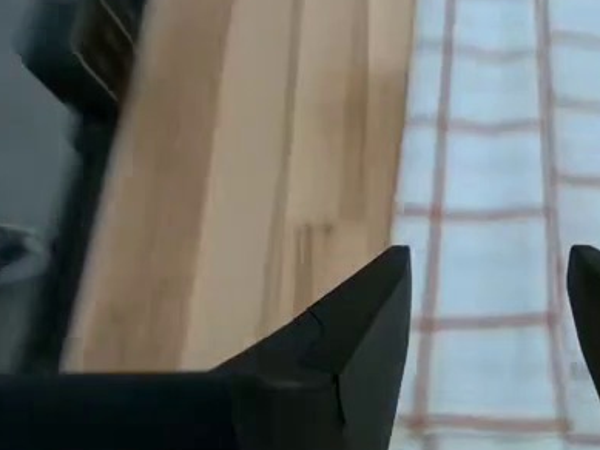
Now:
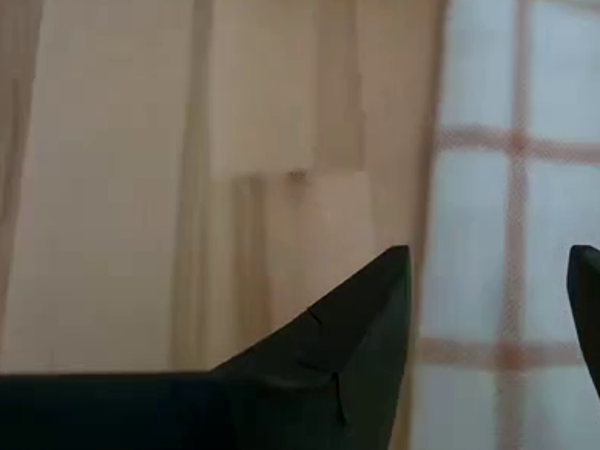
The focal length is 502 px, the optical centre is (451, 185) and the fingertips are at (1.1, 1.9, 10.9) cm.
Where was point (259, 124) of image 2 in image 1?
[311, 198]
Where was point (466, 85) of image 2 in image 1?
[409, 182]
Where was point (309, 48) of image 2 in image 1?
[338, 157]
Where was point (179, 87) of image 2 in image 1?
[273, 177]
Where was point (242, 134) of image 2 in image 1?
[302, 203]
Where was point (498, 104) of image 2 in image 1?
[425, 192]
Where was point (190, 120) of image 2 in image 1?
[278, 195]
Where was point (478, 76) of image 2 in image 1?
[416, 176]
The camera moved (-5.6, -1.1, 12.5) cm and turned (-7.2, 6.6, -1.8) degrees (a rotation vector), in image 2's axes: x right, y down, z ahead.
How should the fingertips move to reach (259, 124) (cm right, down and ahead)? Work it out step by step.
Match in image 1: (311, 198)
Lens distortion: small, but the parallax is too slight for a reliable depth
Depth by eye ≈ 14.6 cm
Right of the camera = (x − centre x) × depth ÷ focal length = (259 − 451) × 14.6 ÷ 502 = -5.6 cm
Down from the camera = (y − centre y) × depth ÷ focal length = (124 − 185) × 14.6 ÷ 502 = -1.8 cm
From the fingertips = (right, down, depth) − fingertips = (-5.6, -1.8, 14.6) − (1.1, 1.9, 10.9) = (-6.7, -3.7, 3.7) cm
Would the fingertips close on that exact spot? no
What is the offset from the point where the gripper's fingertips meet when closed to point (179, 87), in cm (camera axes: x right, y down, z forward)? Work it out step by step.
Match in image 1: (273, 177)
Lens distortion: small, but the parallax is too slight for a reliable depth
Depth by eye ≈ 14.3 cm
Right of the camera = (x − centre x) × depth ÷ focal length = (179 − 451) × 14.3 ÷ 502 = -7.7 cm
Down from the camera = (y − centre y) × depth ÷ focal length = (87 − 185) × 14.3 ÷ 502 = -2.8 cm
From the fingertips = (right, down, depth) − fingertips = (-7.7, -2.8, 14.3) − (1.1, 1.9, 10.9) = (-8.8, -4.7, 3.4) cm
Would the fingertips close on that exact spot? no
